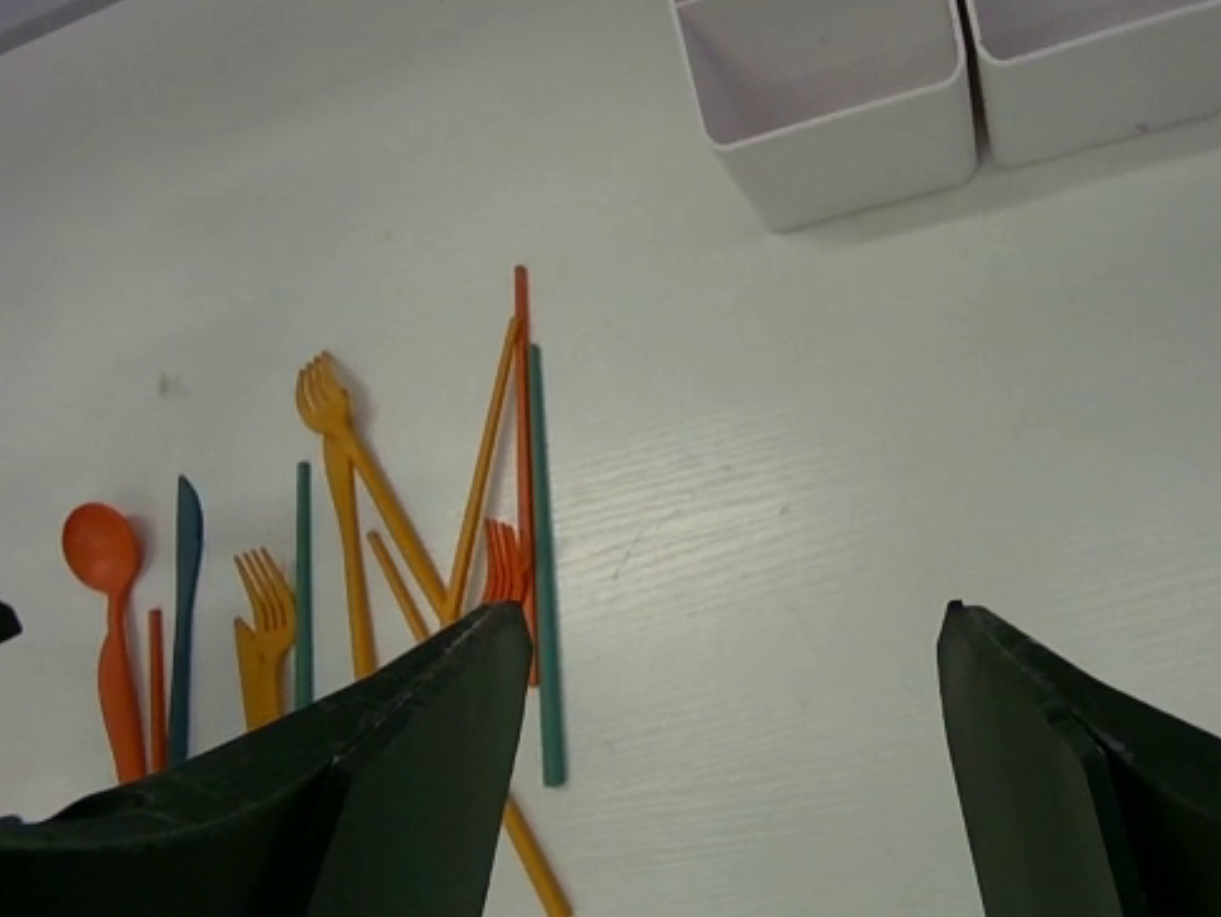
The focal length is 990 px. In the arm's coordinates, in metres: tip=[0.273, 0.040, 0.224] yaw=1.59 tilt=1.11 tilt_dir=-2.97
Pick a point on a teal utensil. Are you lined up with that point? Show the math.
Teal utensil: pixel (553, 752)
Where the gripper would land if lowered vertically: (917, 682)
Error right in the image ≈ -0.143 m
Error up in the image ≈ -0.025 m
Image right, in the arm's axes = (cos(yaw), sin(yaw)) = (cos(1.59), sin(1.59)) = (-0.019, 1.000)
Image up, in the arm's axes = (-sin(yaw), cos(yaw)) = (-1.000, -0.019)
Move = error right × image right + error up × image up = -0.143 × (-0.019, 1.000) + (-0.025) × (-1.000, -0.019) = (0.028, -0.143) m
Goal = tip + move = (0.273, 0.040) + (0.028, -0.143) = (0.301, -0.103) m
Distance to move = √(0.028² + (-0.143)²) = 0.146 m
Lined up (within 0.02 m)? 0.146 ≥ 0.02, so no
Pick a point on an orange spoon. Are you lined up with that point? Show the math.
Orange spoon: pixel (96, 538)
Where the gripper would land if lowered vertically: (917, 682)
Error right in the image ≈ -0.387 m
Error up in the image ≈ 0.071 m
Image right, in the arm's axes = (cos(yaw), sin(yaw)) = (cos(1.59), sin(1.59)) = (-0.019, 1.000)
Image up, in the arm's axes = (-sin(yaw), cos(yaw)) = (-1.000, -0.019)
Move = error right × image right + error up × image up = -0.387 × (-0.019, 1.000) + 0.071 × (-1.000, -0.019) = (-0.064, -0.388) m
Goal = tip + move = (0.273, 0.040) + (-0.064, -0.388) = (0.209, -0.348) m
Distance to move = √((-0.064)² + (-0.388)²) = 0.393 m
Lined up (within 0.02 m)? 0.393 ≥ 0.02, so no
